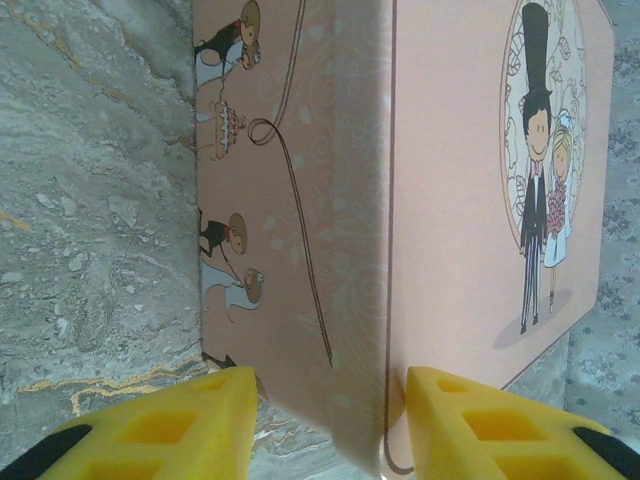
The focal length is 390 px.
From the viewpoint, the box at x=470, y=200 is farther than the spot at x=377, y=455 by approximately 3 cm.
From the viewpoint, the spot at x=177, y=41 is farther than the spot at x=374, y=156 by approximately 5 cm.
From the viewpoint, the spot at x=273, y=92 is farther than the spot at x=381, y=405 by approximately 2 cm.
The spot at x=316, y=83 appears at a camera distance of 10 cm.
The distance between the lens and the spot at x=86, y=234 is 12 cm.
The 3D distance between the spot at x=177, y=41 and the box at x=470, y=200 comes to 11 cm.
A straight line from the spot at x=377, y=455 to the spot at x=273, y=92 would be 10 cm long.
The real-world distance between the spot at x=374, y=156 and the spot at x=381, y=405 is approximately 6 cm.
